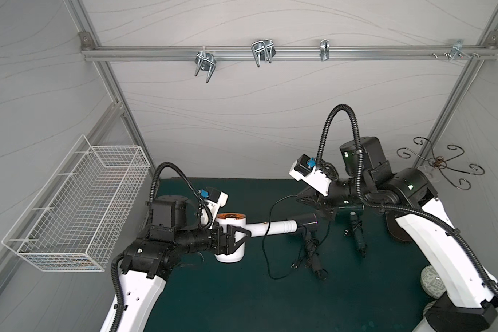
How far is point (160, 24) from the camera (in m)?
0.793
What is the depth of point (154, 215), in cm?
51.0
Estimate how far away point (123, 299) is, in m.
0.429
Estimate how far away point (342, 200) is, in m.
0.541
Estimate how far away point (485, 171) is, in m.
0.818
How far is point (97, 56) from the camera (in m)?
0.804
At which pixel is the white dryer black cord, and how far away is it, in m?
(234, 307), 0.851 m
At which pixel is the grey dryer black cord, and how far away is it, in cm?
(293, 265), 95.5 cm
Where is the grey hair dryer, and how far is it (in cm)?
(311, 242), 97.8 cm
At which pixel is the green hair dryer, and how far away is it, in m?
(362, 242), 0.992 m
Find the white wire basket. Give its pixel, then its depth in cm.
(76, 220), 70.2 cm
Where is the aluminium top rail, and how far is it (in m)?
(491, 52), 0.804 m
